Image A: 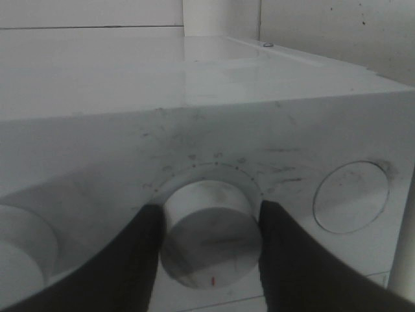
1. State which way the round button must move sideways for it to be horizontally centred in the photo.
left
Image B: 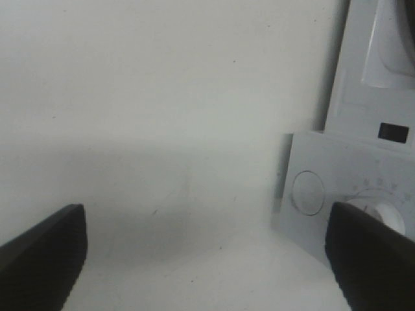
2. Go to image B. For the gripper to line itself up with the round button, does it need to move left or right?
right
